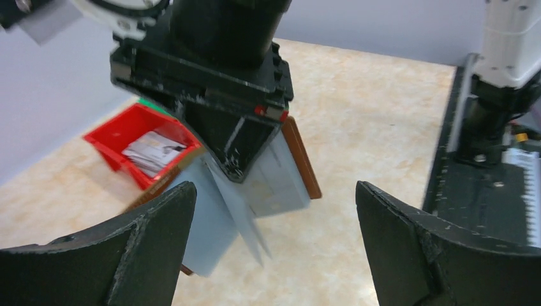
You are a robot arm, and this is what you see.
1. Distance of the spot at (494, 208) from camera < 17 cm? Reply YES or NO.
NO
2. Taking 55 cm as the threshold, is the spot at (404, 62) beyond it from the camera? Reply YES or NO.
YES
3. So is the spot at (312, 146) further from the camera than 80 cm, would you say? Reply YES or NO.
NO
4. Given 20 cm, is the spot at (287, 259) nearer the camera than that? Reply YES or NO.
NO
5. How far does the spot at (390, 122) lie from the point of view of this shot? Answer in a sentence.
In camera coordinates, the spot at (390, 122) has a depth of 55.7 cm.
